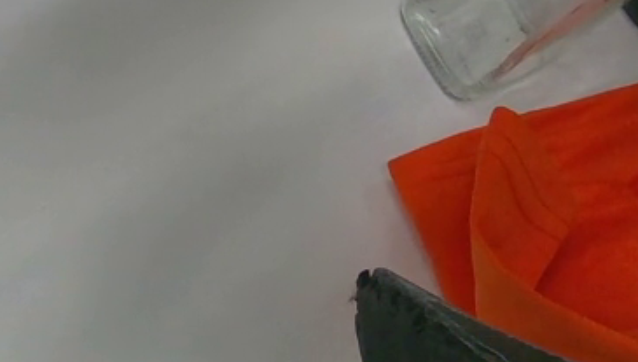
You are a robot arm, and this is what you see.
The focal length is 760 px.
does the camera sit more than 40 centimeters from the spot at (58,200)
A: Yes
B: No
B
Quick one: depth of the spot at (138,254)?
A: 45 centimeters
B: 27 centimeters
B
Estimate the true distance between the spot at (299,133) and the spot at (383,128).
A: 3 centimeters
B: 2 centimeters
A
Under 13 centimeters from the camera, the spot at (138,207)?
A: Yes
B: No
B
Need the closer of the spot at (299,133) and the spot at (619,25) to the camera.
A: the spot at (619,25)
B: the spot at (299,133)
B
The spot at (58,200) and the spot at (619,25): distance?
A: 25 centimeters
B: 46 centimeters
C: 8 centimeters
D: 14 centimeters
A
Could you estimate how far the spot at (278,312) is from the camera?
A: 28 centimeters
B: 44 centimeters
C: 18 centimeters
A
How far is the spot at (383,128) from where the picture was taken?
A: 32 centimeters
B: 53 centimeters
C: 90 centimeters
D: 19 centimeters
A
